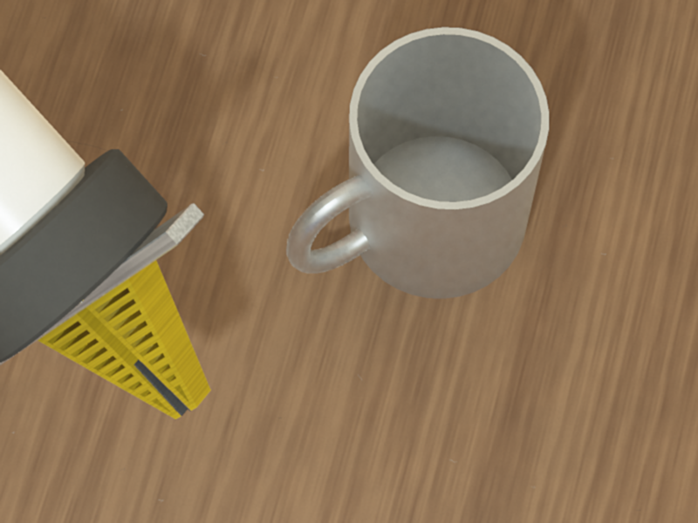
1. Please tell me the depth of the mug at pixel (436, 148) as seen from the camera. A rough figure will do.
89 cm
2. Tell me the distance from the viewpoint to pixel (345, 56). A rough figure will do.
91 cm
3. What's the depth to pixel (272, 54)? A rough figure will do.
91 cm
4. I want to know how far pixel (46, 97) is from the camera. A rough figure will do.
91 cm
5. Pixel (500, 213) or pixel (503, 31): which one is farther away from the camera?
Pixel (503, 31)
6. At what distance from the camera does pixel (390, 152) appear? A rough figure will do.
89 cm
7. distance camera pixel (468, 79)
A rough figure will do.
84 cm
